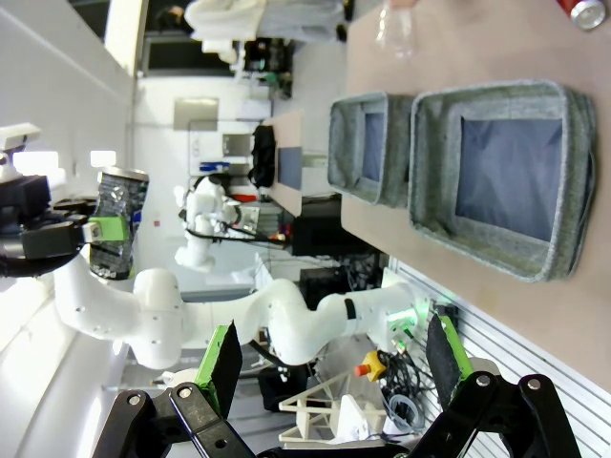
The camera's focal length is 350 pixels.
Behind the point at (221,405), at a greater camera distance, sits the point at (546,204), by 25 cm.
From where the picture was taken, the point at (306,435) is about 209 cm away.
The point at (136,413) has a depth from the camera of 9 cm.
Along the camera's viewing axis, the point at (158,168) is 578 cm out.
